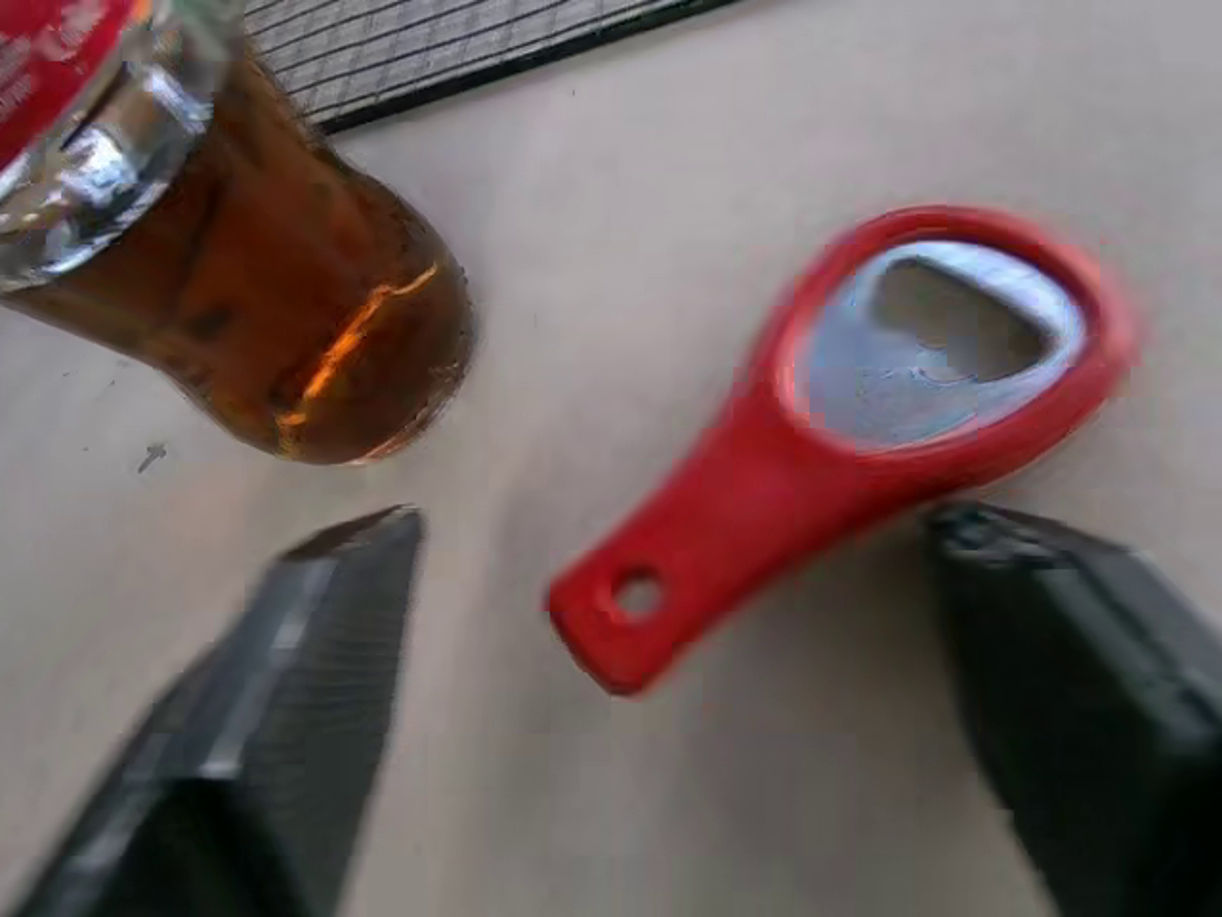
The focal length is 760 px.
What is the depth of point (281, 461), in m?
0.155
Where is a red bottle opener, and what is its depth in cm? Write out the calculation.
Position in the image: (846, 425)
Opposite edges: (595, 549), (1091, 258)
Size in pixels = sqrt((1091 - 595)^2 + (549 - 258)^2) = 575 px
Real size: about 7.6 cm
Distance from the camera = focal length * real size / size in pixels = 760 * 7.6 / 575 = 10.0 cm
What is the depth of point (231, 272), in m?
0.111
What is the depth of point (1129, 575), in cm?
6.9
